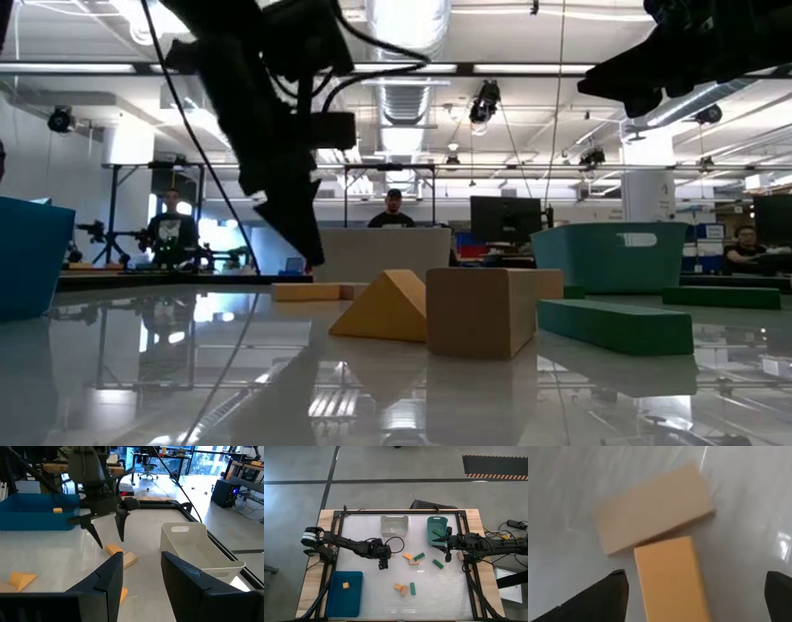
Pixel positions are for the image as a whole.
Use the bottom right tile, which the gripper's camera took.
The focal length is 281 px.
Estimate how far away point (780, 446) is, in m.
0.150
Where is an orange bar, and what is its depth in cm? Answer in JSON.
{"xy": [674, 604], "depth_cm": 13.5}
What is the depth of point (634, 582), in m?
0.159
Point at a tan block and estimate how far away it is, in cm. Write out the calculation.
Location: (653, 510)
Edge pixels: (598, 531), (708, 485)
Apparent span = sqrt((708 - 598)**2 + (531 - 485)**2) = 119 px
True span ~ 6.2 cm
Depth = focal length * true span / apparent span = 281 * 6.2 / 119 = 14.6 cm
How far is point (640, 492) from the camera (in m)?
0.147
